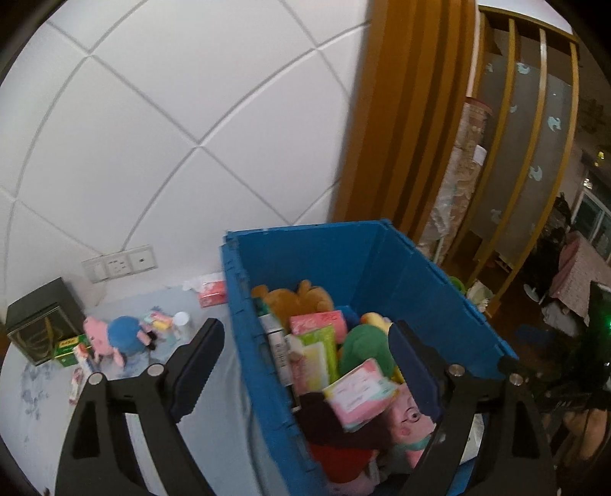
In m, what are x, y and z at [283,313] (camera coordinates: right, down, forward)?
(-0.047, 0.121, 0.513)

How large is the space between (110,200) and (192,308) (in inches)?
15.76

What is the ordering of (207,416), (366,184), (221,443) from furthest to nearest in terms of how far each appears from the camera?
(366,184)
(207,416)
(221,443)

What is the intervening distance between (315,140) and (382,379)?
64.7 centimetres

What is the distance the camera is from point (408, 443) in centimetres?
24.9

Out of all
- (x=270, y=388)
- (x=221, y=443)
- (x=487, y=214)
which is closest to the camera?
(x=270, y=388)

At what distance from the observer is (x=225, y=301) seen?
68.0 cm

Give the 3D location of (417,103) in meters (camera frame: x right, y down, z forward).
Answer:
(0.343, -0.471, 0.538)

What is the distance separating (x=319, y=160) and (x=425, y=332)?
58.1 cm

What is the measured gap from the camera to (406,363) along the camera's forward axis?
0.298ft

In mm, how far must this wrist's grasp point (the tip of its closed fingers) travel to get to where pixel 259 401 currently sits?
166

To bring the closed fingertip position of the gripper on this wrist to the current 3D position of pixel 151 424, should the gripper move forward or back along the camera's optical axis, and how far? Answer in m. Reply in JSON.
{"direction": "back", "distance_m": 0.085}

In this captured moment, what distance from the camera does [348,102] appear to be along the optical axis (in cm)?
61.1

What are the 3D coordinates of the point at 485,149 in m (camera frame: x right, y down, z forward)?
(0.939, -0.570, 0.856)

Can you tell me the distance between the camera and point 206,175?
556 millimetres

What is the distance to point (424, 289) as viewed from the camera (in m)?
0.473

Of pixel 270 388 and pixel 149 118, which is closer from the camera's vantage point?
pixel 270 388

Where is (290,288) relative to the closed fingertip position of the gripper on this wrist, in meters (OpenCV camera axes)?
(-0.037, 0.041, 0.470)

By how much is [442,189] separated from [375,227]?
0.574 meters

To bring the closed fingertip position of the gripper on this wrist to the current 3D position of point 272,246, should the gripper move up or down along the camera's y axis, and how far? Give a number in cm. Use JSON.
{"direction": "up", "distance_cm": 6.1}

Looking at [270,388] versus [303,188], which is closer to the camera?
[270,388]

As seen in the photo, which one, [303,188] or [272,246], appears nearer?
[272,246]

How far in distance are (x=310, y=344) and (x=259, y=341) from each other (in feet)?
0.526

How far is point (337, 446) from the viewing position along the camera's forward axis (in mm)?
248

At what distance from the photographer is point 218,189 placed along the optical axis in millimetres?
599

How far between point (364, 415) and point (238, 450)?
321 millimetres

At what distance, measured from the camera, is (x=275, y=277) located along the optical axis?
1.842 feet
